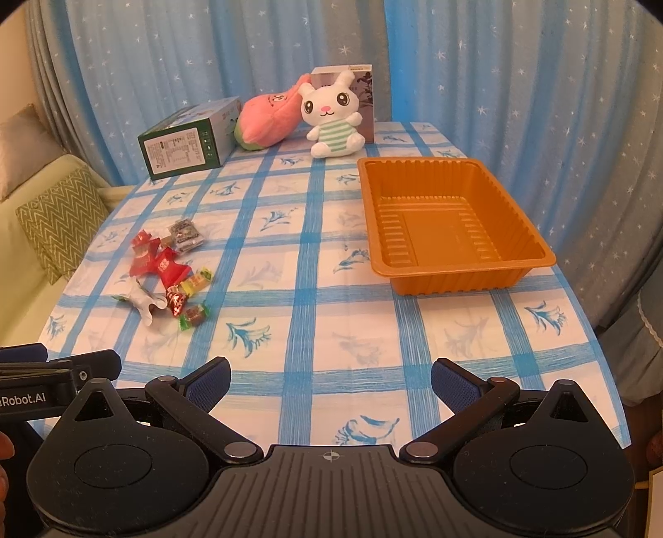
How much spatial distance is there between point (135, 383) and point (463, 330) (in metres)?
0.38

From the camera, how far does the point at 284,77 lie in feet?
2.68

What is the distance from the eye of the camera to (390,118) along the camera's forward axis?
0.83 metres

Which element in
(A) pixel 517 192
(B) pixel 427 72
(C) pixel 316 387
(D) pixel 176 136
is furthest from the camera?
(A) pixel 517 192

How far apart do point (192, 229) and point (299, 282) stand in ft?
0.71

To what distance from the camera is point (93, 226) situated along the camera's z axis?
41.56 inches

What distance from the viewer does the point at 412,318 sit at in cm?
33.5

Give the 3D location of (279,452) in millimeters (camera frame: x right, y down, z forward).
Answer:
(-10, 34, 56)

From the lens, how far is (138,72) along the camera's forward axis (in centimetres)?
82.8

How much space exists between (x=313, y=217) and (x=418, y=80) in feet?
2.04

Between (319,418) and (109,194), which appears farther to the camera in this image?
(109,194)

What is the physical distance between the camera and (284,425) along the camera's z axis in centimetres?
26.5

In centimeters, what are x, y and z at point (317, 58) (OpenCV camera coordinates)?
(-3.8, -68.3, 74.9)

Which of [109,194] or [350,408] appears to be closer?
[350,408]

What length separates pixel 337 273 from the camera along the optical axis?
0.39 metres

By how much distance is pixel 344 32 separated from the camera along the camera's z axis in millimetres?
617

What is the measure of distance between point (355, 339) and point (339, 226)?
0.661 feet

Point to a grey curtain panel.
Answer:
[613, 174]
